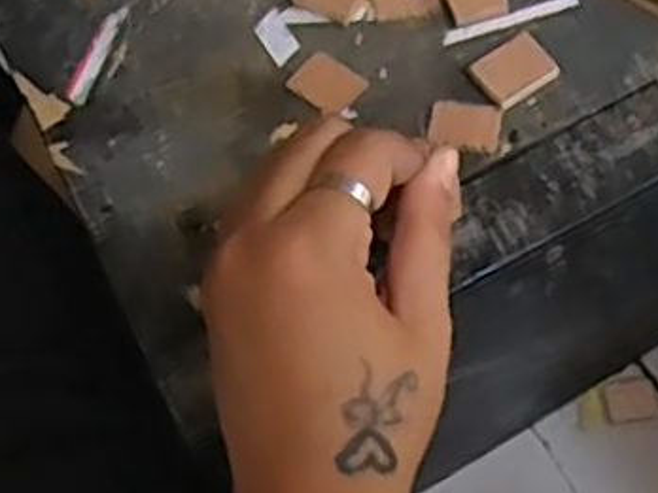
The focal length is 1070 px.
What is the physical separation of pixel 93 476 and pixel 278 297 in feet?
0.548

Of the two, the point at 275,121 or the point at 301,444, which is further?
the point at 275,121

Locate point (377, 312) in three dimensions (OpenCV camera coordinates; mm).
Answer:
(13, 17, 279)

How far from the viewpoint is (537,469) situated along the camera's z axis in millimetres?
510

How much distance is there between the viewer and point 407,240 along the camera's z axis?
30.3 cm

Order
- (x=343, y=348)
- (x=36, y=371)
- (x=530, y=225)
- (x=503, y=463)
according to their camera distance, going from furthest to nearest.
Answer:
(x=503, y=463) → (x=36, y=371) → (x=530, y=225) → (x=343, y=348)

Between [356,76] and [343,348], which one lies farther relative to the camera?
[356,76]

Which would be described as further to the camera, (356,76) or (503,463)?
(503,463)

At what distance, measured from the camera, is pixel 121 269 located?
35.5 centimetres

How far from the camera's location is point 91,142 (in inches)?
14.91

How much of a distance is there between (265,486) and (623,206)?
6.02 inches

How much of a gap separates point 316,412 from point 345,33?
16.2 centimetres

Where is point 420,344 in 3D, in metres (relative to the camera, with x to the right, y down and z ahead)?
(0.025, 0.027, 0.292)

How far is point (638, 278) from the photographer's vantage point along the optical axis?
1.402ft

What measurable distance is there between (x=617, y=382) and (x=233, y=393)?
0.284 metres

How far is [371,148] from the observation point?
0.291 m

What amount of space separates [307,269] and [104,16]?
178 mm

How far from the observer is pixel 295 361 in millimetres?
275

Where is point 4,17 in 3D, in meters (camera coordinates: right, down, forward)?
(-0.121, -0.085, 0.409)

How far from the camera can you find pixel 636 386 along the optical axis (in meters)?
0.520

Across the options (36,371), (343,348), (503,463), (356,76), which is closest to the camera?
(343,348)

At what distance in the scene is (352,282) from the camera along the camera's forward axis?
276 mm
